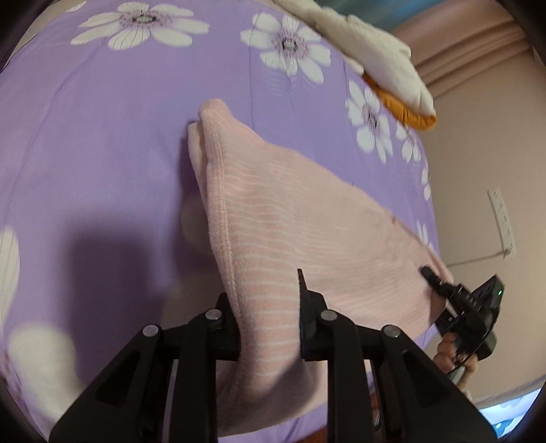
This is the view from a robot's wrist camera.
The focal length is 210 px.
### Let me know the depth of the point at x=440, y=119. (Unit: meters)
1.069 m

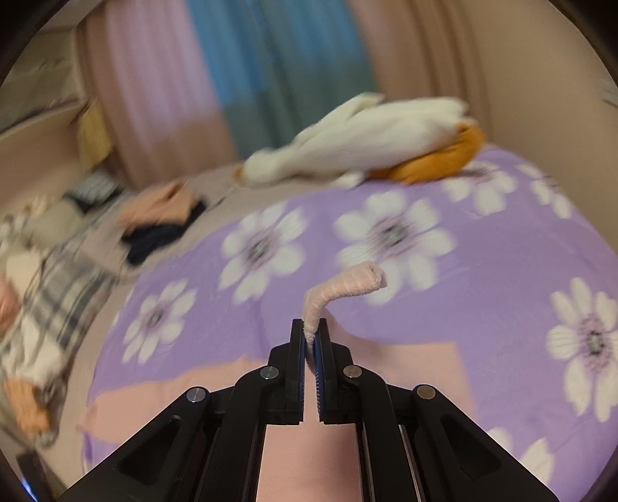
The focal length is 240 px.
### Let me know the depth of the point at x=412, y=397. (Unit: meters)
0.066 m

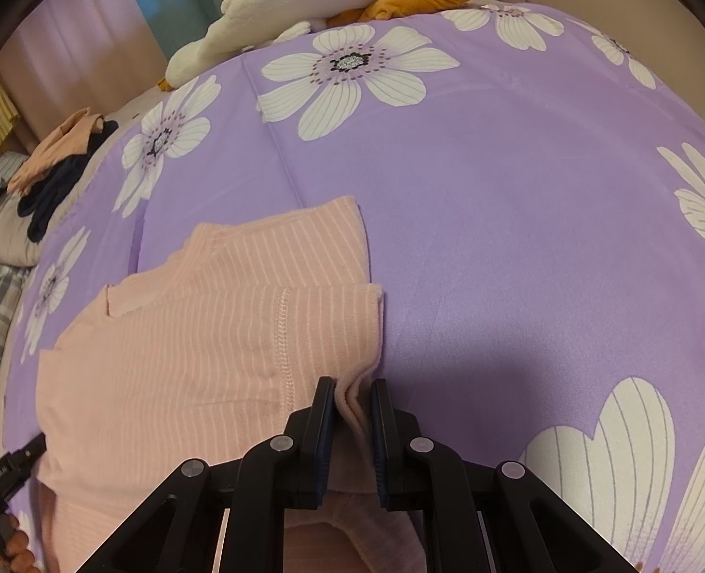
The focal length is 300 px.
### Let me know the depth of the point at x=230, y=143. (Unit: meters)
0.265 m

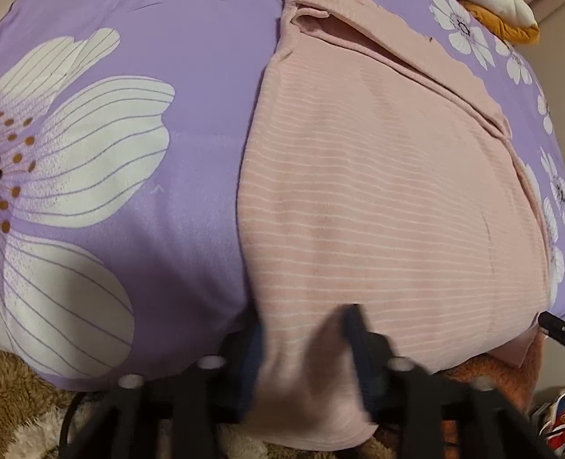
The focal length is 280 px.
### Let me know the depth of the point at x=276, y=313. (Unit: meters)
0.108 m

